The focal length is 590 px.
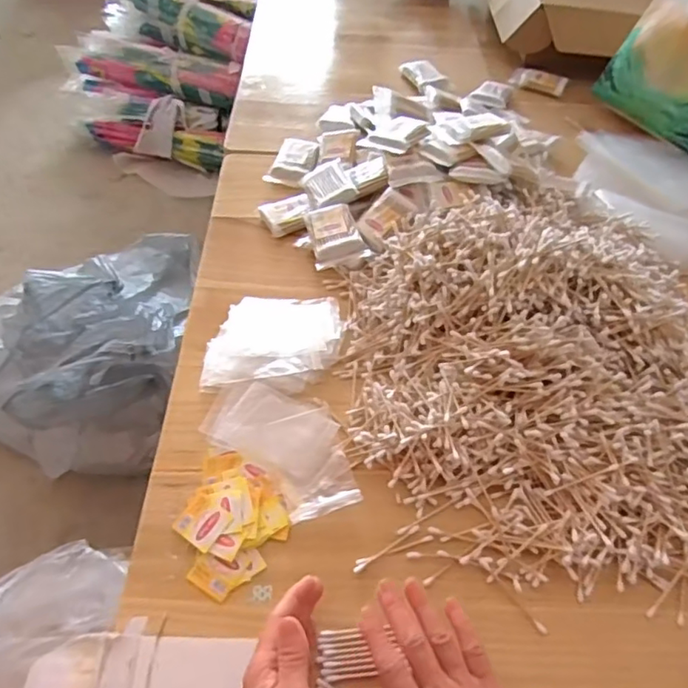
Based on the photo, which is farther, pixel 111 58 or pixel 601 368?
pixel 111 58

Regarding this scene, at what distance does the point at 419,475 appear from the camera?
0.530 m

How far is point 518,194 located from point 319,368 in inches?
13.02

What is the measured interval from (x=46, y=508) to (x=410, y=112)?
2.896ft

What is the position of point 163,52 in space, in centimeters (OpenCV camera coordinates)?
(-47.9, -77.1, 156.4)

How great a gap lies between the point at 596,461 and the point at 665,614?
0.416ft

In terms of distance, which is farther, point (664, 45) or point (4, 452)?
point (4, 452)

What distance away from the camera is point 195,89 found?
60.77 inches

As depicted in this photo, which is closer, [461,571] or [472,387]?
[461,571]

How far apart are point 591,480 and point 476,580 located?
0.131 meters

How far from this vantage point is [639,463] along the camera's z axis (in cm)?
51.0

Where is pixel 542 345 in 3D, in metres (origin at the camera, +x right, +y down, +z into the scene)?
(0.183, 0.001, 0.543)

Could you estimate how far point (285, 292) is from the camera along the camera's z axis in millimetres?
676

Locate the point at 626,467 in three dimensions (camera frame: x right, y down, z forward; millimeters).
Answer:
(244, 107, 511)

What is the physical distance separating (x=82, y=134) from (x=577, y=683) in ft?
5.480

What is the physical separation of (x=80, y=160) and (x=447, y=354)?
1.371m

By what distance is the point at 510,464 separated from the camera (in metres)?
0.531

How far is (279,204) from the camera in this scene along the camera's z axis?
74.2 centimetres

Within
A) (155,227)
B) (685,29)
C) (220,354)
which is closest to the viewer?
(220,354)

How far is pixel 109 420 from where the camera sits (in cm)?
104.4

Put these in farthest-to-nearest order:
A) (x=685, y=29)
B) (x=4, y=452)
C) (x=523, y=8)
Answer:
1. (x=4, y=452)
2. (x=523, y=8)
3. (x=685, y=29)

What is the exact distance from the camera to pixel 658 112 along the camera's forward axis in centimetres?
80.0

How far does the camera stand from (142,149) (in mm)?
1565
